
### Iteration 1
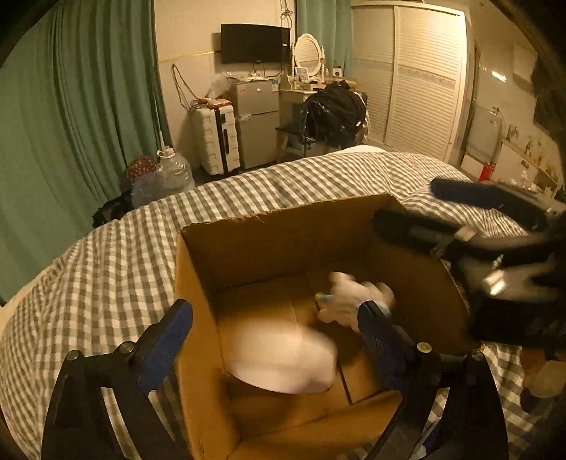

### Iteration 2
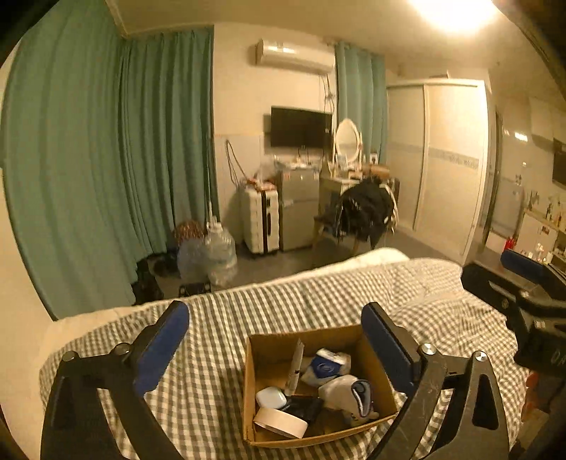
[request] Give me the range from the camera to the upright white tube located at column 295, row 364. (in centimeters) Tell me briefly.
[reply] Around 32.4 centimeters.
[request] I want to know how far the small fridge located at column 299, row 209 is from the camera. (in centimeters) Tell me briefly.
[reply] It's about 204.0 centimeters away.
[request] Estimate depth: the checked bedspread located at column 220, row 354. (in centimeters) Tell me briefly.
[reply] Depth: 38.0 centimeters.
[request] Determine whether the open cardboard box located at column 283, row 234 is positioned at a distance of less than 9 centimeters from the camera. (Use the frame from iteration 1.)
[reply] no
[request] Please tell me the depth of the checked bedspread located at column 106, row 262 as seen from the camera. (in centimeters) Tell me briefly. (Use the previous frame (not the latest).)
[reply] It's roughly 22.6 centimeters from the lens.
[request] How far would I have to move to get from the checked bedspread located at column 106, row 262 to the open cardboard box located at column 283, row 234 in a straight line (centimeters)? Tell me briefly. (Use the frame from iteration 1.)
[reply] That's roughly 23.6 centimeters.
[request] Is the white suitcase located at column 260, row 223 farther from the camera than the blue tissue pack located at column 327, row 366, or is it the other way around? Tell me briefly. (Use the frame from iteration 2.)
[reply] The white suitcase is deeper.
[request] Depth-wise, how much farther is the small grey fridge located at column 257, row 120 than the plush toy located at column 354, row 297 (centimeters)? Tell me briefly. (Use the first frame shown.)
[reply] 143.7 centimeters.
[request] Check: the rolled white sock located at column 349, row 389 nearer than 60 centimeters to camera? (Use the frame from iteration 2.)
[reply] yes
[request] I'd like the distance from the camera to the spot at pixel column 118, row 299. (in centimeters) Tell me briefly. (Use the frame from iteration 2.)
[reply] 116.5 centimeters from the camera.
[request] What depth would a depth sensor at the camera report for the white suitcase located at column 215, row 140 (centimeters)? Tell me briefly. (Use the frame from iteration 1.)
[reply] 152.6 centimeters.
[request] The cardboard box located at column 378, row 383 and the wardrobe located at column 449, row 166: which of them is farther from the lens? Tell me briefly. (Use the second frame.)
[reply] I think the wardrobe.
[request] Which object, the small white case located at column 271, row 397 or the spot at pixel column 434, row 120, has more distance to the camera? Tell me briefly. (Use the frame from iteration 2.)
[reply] Probably the spot at pixel column 434, row 120.
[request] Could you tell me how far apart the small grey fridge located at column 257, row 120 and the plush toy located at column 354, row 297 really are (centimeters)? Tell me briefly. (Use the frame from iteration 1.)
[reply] Roughly 180.7 centimeters in a straight line.
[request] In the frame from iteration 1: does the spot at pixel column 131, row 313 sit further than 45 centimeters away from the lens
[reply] no
